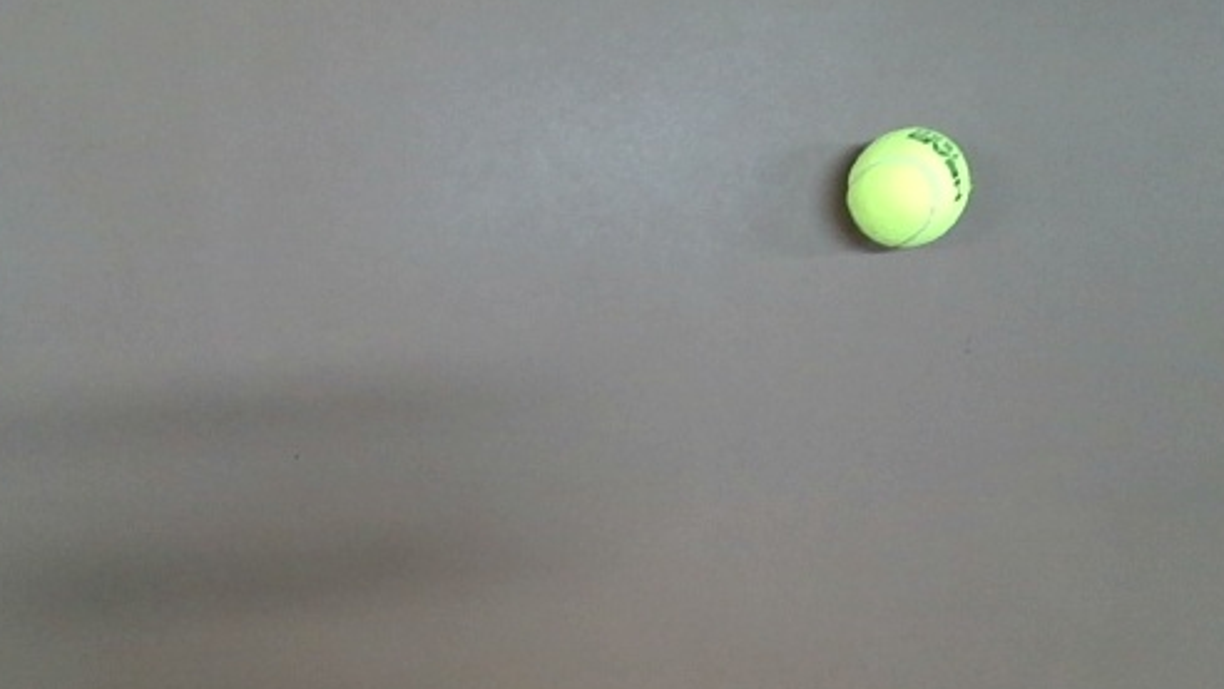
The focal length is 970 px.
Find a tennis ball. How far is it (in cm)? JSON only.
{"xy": [909, 182], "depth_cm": 53.5}
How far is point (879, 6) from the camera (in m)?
0.564
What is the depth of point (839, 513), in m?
0.633
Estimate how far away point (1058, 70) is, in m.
0.576
